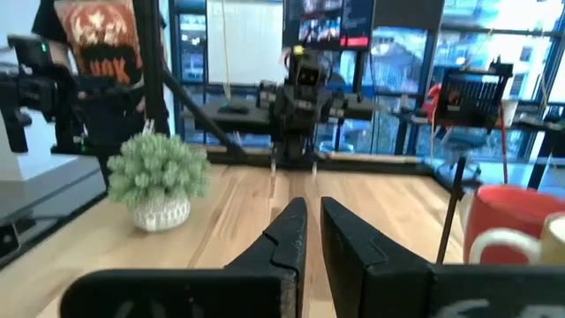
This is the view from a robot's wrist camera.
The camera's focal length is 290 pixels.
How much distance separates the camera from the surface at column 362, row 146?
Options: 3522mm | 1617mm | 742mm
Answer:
3522mm
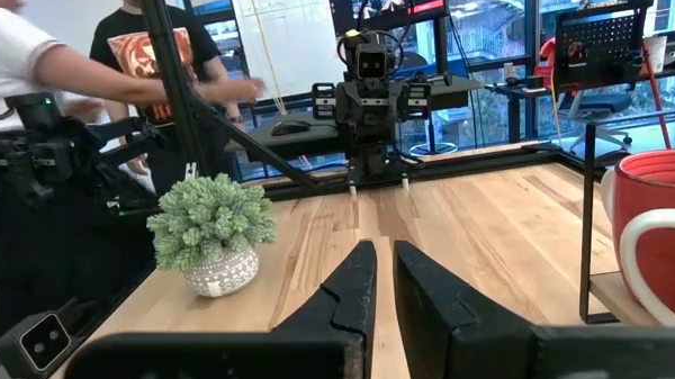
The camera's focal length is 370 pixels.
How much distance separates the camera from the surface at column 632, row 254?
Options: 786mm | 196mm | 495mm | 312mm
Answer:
196mm
